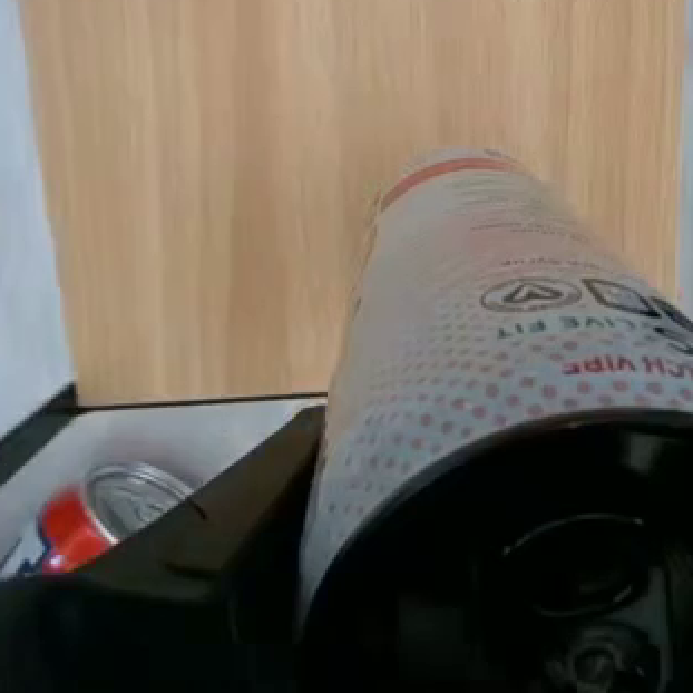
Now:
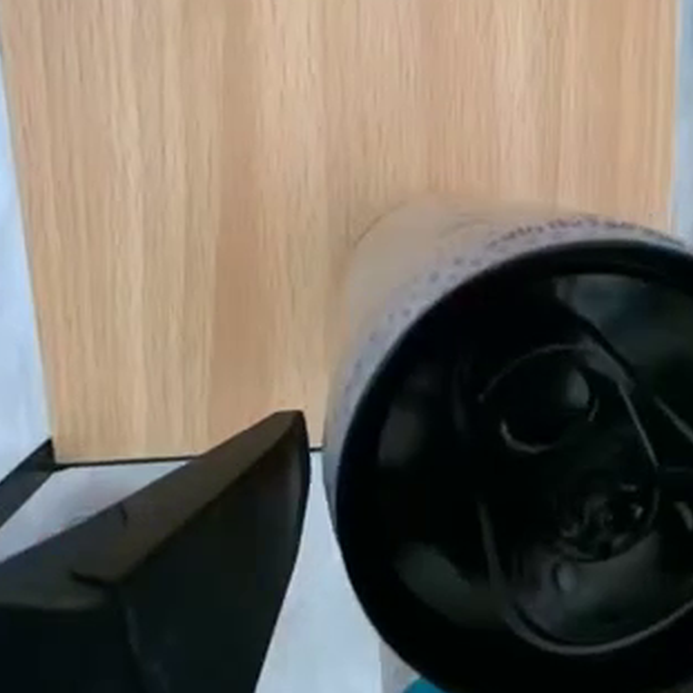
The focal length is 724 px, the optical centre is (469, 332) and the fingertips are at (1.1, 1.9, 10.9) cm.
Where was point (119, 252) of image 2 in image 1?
[136, 203]
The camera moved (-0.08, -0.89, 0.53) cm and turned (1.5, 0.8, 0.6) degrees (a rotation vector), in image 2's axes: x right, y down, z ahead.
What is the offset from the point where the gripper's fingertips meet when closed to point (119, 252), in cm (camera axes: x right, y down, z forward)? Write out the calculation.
In image 1: (136, 203)
Lens distortion: small
With the camera's turn undone = (136, 203) rotated by (-1.5, -0.8, -0.6) degrees = (124, 225)
Shift in y = 225 - 252 = -27 px
Pixels from centre = 225 - 332 = -107 px
Depth = (focal length × move down - pixels from centre × move ahead) / shift = (724 × (-0.89) - (-107) × 0.53) / (-27) = (-644.36 - (-56.71)) / (-27) = -587.65 / (-27) = 21.8 cm
Right of the camera = (x - centre x) × depth / focal length = (119 - 469) × 21.8 / 724 = -10.5 cm
Down from the camera = (y - centre y) × depth / focal length = (252 - 332) × 21.8 / 724 = -2.4 cm
Offset = (right, down, depth) - fingertips = (-10.5, -2.4, 21.8) - (1.1, 1.9, 10.9) = (-11.6, -4.3, 10.9) cm
Between the fingers? no
